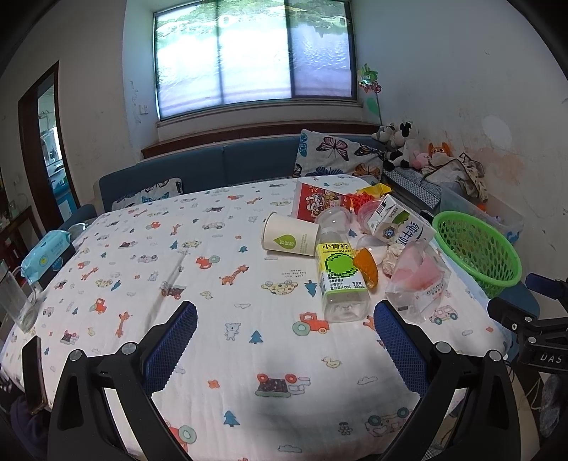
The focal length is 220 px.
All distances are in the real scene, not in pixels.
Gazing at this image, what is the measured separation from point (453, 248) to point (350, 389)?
534 mm

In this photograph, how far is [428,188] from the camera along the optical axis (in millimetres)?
996

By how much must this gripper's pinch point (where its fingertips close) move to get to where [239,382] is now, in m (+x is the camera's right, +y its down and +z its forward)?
(-0.046, 0.114, 0.064)

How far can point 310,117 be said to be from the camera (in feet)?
6.098

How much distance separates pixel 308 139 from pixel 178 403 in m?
1.394

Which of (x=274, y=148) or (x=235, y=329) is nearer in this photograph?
(x=235, y=329)

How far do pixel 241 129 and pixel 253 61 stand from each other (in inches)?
34.20

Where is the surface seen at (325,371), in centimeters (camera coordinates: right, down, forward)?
(4.5, 13.8, 20.1)

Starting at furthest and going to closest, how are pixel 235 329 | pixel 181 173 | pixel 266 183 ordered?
1. pixel 181 173
2. pixel 266 183
3. pixel 235 329

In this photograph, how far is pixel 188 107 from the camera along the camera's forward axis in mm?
1712

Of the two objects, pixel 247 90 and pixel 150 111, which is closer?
pixel 150 111

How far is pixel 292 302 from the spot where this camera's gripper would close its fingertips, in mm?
163

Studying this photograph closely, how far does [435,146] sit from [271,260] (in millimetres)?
1375

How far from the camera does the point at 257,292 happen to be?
304 millimetres

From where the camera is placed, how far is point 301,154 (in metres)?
1.290

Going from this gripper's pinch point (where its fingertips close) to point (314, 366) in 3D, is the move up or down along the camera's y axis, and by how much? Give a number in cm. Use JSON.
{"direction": "down", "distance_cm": 10.0}

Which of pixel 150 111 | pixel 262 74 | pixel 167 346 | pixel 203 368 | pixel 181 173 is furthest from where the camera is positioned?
pixel 262 74

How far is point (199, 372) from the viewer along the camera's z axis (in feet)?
0.662

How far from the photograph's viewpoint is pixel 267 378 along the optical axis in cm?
19.8

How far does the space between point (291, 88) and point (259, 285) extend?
213.9 centimetres

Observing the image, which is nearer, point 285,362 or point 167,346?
point 167,346

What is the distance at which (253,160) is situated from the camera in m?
1.334

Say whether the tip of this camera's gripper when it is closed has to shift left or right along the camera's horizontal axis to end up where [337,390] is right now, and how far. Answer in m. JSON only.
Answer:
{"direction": "right", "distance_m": 0.055}

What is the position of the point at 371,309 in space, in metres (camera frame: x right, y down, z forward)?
(0.117, 0.090, 0.263)

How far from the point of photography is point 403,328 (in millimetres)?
79

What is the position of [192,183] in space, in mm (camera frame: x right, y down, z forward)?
(-605, -390, 1341)

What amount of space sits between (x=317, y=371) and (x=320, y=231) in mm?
216
